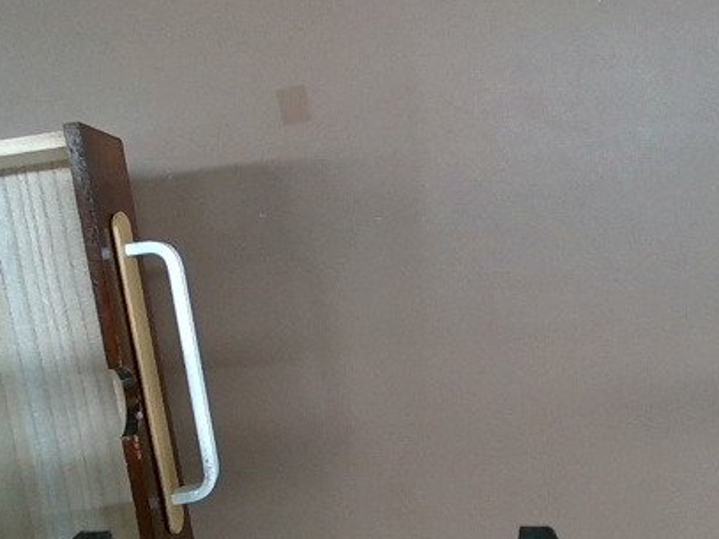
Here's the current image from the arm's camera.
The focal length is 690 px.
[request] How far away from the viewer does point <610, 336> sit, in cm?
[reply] 57.7 centimeters
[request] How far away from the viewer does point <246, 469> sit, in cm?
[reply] 59.2 centimeters
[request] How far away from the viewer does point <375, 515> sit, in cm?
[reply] 59.4 centimeters
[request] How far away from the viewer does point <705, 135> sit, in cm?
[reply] 56.0 centimeters
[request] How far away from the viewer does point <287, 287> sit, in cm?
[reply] 57.6 centimeters
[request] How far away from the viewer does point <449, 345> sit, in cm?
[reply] 57.9 centimeters
